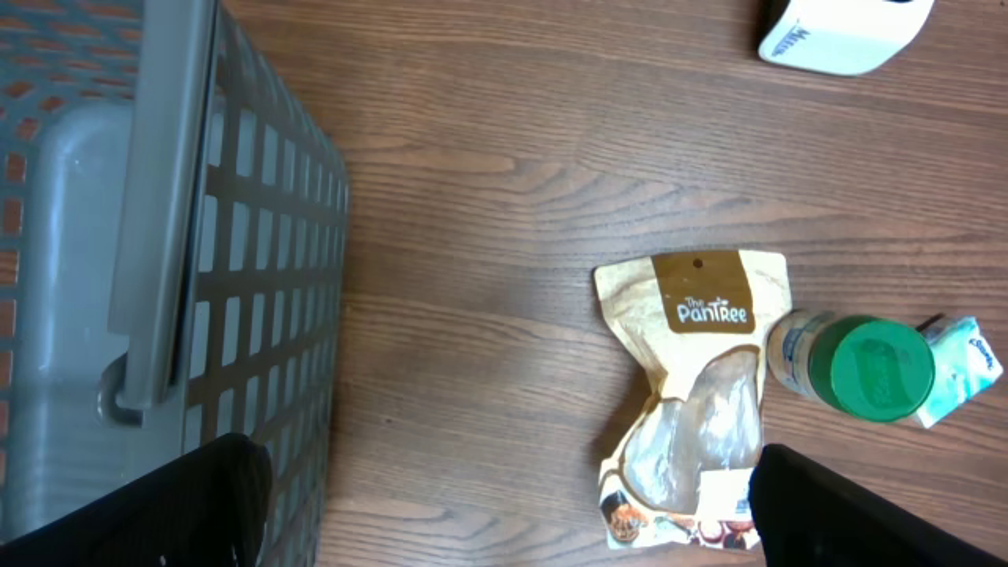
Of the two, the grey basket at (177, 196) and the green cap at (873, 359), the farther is the green cap.
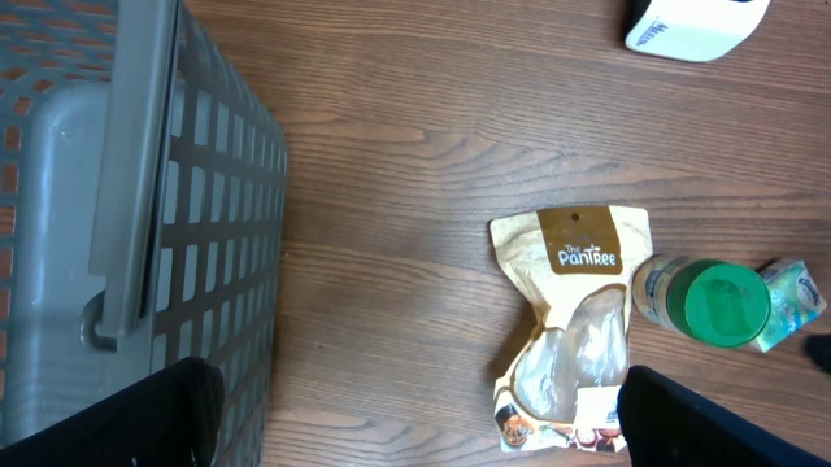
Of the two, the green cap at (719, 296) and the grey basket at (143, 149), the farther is the green cap.
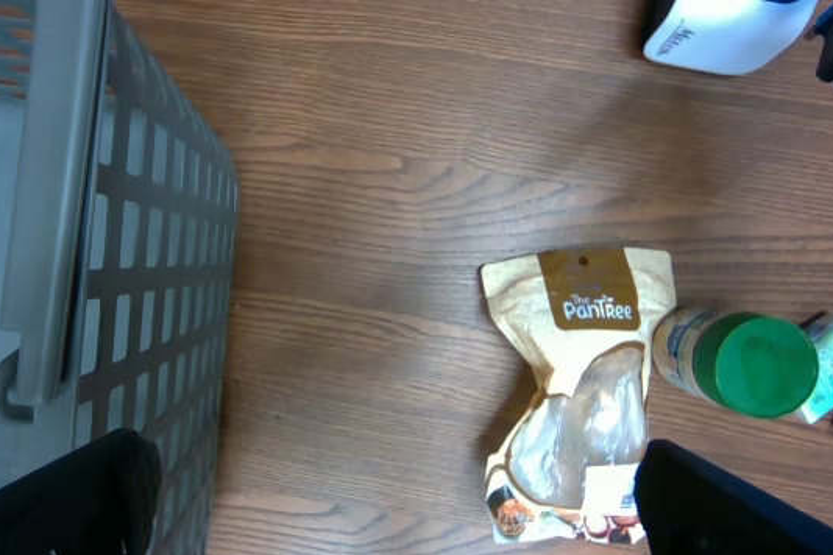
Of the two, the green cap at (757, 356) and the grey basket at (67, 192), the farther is the green cap.
